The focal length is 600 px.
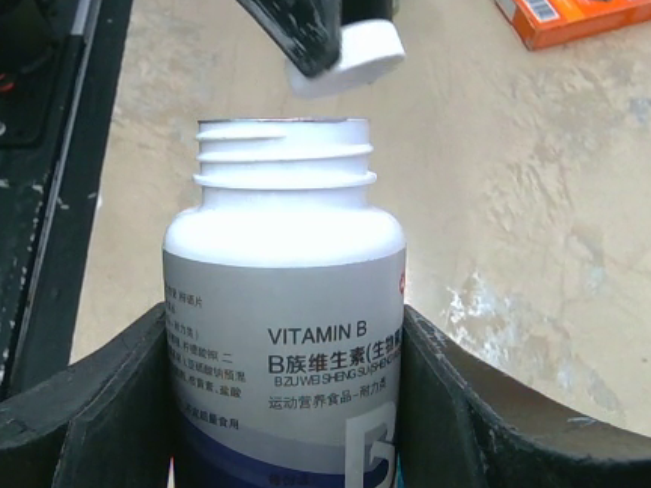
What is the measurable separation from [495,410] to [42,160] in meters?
0.445

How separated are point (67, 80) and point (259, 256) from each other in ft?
1.510

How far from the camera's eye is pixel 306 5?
17.1 cm

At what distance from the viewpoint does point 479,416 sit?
0.083 meters

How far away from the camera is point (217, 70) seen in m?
0.498

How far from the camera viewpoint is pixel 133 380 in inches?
3.75

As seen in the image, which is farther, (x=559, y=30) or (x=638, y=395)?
(x=559, y=30)

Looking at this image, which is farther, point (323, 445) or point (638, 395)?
point (638, 395)

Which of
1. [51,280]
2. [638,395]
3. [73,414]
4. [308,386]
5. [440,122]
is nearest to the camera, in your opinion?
[73,414]

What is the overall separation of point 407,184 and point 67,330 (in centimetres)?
25.7

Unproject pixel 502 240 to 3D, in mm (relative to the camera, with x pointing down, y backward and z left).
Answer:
(-3, -413, -120)

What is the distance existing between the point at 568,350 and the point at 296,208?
0.317 m

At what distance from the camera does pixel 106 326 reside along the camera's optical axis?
0.383 m

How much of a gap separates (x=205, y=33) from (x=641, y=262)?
1.283ft

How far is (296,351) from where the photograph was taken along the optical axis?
104 mm

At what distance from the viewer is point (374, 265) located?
10.8cm

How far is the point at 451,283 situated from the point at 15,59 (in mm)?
384

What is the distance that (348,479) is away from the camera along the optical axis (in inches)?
4.37

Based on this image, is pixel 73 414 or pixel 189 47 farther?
pixel 189 47

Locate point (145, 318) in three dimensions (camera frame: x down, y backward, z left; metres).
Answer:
(0.016, -0.128, 0.039)

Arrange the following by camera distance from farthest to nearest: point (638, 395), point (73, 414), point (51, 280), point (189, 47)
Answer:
1. point (189, 47)
2. point (51, 280)
3. point (638, 395)
4. point (73, 414)

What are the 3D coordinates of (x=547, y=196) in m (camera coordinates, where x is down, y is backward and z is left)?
(-0.034, -0.430, -0.157)

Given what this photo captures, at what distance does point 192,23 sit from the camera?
52.8cm
